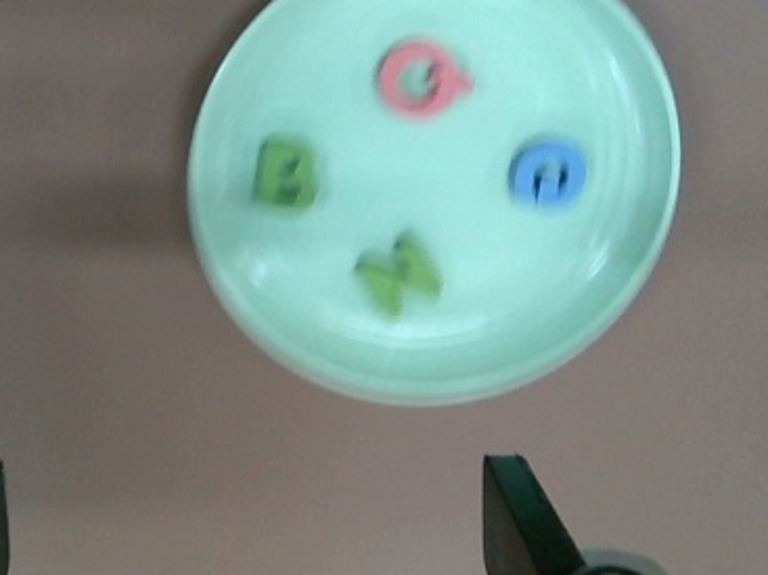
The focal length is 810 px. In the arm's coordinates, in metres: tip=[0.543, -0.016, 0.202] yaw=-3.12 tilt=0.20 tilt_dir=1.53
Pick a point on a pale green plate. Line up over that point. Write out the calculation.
Pale green plate: at (425, 237)
Spot straight below the gripper: (272, 177)
Error right in the image ≈ 0.067 m
Error up in the image ≈ -0.030 m
Image right, in the arm's axes = (cos(yaw), sin(yaw)) = (cos(-3.12), sin(-3.12)) = (-1.000, -0.022)
Image up, in the arm's axes = (-sin(yaw), cos(yaw)) = (0.022, -1.000)
Move = error right * image right + error up * image up = 0.067 * (-1.000, -0.022) + (-0.030) * (0.022, -1.000) = (-0.068, 0.029) m
New position = tip + move = (0.543, -0.016) + (-0.068, 0.029) = (0.475, 0.013) m
Length of the move = sqrt((-0.068)^2 + 0.029^2) = 0.074 m
Lined up before moving (within 0.02 m)? 0.074 >= 0.02, so no
